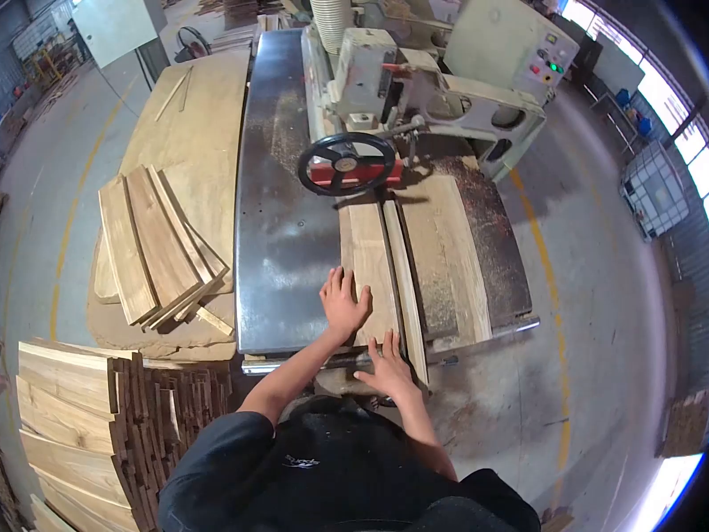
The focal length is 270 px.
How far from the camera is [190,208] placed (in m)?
0.733

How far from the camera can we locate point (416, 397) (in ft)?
1.579

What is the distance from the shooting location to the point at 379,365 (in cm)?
56.2

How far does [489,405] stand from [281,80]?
213.5 centimetres

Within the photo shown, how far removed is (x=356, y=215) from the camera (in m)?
0.737

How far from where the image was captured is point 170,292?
56.5 centimetres

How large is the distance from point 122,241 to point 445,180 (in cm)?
101.5

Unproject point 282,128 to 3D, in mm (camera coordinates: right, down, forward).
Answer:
(-244, -488, 851)

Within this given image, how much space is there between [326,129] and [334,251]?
1.097 ft

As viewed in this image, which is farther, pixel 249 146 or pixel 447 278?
pixel 249 146

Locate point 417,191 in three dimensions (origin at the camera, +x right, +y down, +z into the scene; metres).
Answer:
(0.200, -0.231, 0.816)

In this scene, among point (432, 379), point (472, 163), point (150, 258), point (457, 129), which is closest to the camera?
point (150, 258)

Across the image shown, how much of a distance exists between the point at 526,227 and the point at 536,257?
0.270 meters

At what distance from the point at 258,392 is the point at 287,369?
0.241 ft

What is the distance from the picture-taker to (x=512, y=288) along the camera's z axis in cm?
76.9

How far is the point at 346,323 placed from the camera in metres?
0.617

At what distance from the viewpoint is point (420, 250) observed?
0.768 metres

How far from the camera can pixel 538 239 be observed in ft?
6.394

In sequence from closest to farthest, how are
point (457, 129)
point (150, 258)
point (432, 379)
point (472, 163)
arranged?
point (150, 258)
point (457, 129)
point (472, 163)
point (432, 379)

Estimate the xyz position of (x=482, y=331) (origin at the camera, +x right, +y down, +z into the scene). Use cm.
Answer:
(36.3, 18.2, 69.2)

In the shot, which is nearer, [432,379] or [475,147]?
[475,147]

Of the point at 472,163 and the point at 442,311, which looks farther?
the point at 472,163

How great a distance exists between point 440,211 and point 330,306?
17.28 inches
